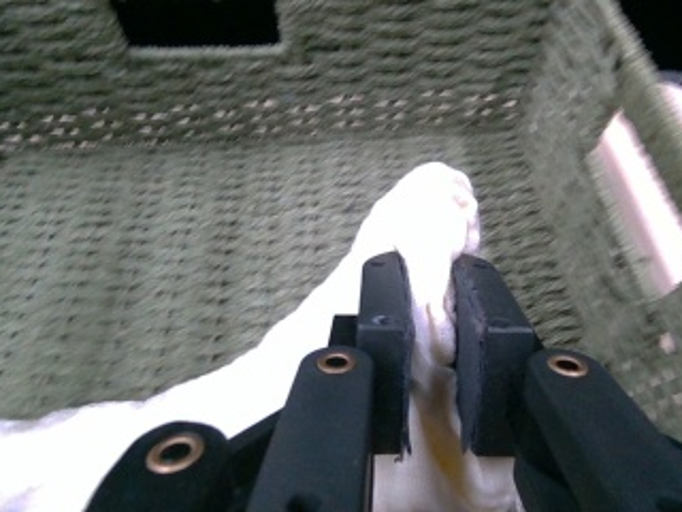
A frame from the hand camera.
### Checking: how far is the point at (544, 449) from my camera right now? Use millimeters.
~62 mm

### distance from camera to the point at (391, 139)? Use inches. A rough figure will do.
~12 in

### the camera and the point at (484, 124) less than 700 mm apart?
yep

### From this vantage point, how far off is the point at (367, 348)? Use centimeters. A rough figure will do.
~7 cm

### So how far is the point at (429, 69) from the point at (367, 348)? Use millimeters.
~233 mm

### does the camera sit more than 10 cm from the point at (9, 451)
yep

